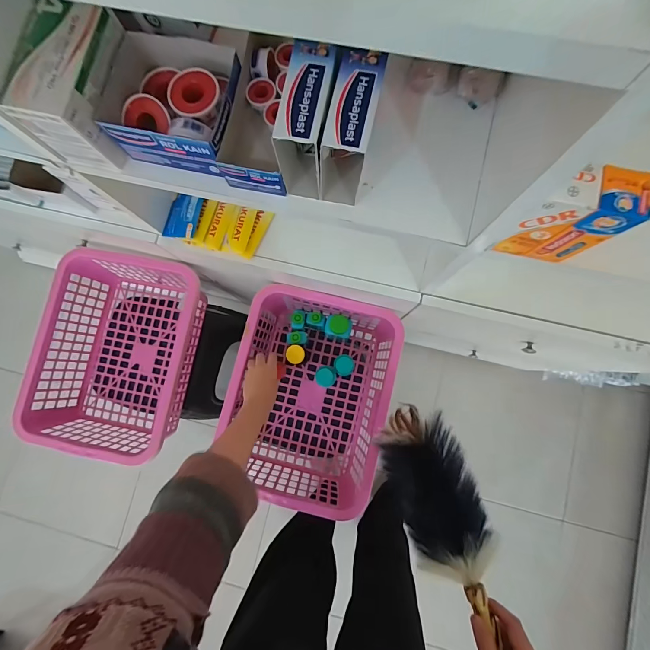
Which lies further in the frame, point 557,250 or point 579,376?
point 579,376

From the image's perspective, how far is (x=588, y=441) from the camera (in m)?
1.18

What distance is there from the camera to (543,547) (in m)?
1.15

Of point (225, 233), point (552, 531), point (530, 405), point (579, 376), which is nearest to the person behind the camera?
point (225, 233)

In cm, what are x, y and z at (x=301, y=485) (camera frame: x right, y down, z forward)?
(-4.9, 33.2, 68.2)

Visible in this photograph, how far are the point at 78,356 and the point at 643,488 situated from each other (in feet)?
5.78

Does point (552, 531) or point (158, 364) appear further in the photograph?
point (552, 531)

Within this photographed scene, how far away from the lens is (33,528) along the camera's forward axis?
117.4cm

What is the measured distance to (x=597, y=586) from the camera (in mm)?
1105

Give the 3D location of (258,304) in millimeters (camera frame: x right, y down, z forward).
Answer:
(-137, -42, 680)

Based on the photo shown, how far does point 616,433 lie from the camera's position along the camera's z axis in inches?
45.67

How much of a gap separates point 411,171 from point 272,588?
2.653 ft

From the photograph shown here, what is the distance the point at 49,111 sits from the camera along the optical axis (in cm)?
30.7

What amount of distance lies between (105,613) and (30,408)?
674 millimetres

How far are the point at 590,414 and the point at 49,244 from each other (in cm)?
205.1

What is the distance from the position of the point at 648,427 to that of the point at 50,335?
70.17 inches

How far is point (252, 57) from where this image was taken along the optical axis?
0.36 m

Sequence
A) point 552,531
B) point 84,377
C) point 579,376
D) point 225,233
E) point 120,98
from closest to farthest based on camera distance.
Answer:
point 120,98 → point 225,233 → point 84,377 → point 579,376 → point 552,531

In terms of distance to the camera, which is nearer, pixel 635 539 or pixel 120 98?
pixel 120 98

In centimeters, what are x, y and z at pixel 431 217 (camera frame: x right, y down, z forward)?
(12.1, -12.2, 37.4)

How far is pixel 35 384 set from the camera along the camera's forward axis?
27.21 inches

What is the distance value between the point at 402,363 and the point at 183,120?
3.708 feet

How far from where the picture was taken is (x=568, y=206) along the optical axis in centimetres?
25.3
